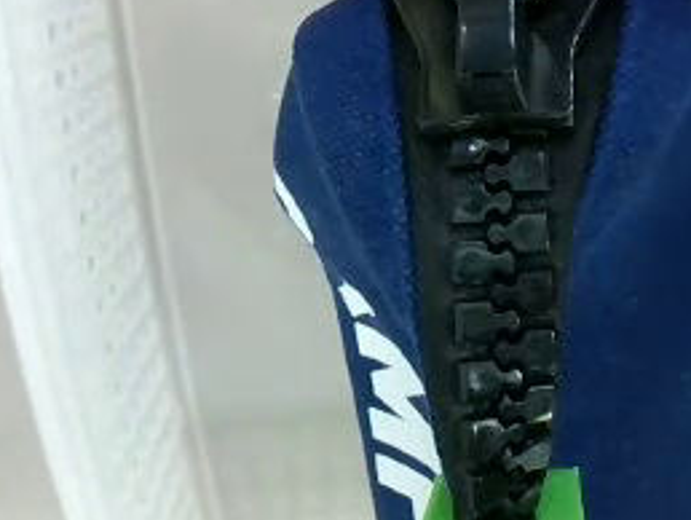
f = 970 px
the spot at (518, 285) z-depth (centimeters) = 12
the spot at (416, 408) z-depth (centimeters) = 14
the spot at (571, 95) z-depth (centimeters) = 11
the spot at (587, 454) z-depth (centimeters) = 14
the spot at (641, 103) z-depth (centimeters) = 12
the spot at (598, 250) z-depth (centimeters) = 13
